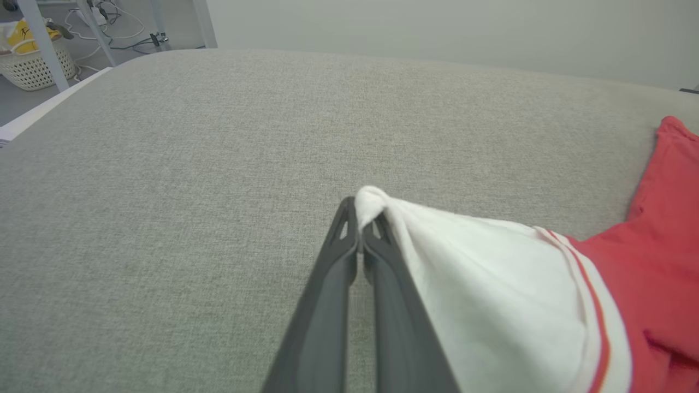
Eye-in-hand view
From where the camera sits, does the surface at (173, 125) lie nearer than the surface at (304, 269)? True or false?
false
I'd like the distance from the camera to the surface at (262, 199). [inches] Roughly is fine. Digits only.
7
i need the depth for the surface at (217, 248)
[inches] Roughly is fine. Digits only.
6
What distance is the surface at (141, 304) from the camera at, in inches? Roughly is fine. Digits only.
5
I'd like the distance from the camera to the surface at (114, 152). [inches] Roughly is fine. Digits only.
8
